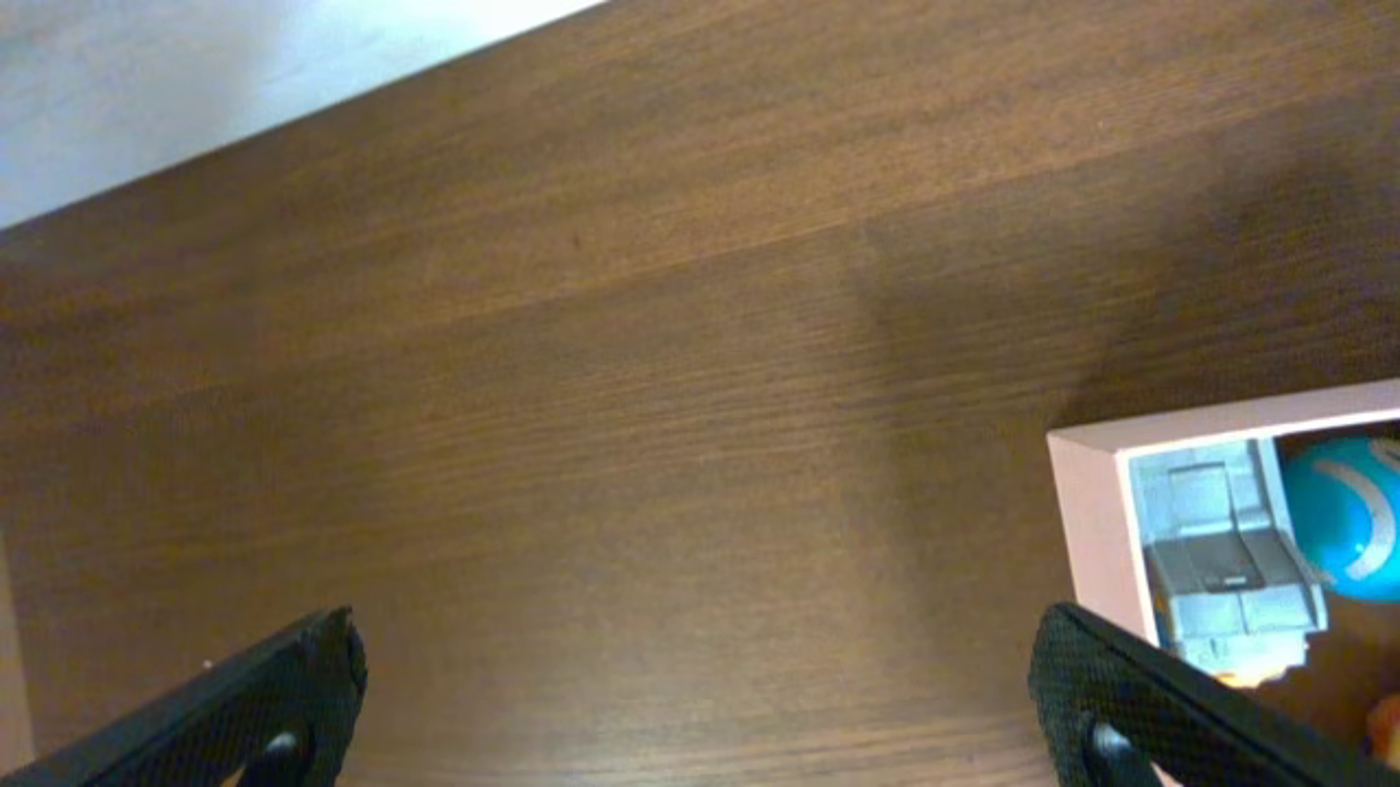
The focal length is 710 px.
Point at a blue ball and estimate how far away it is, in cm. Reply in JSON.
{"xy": [1344, 473], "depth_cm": 25.0}
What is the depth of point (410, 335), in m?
0.412
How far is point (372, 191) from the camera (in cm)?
41.8
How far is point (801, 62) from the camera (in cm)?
34.9
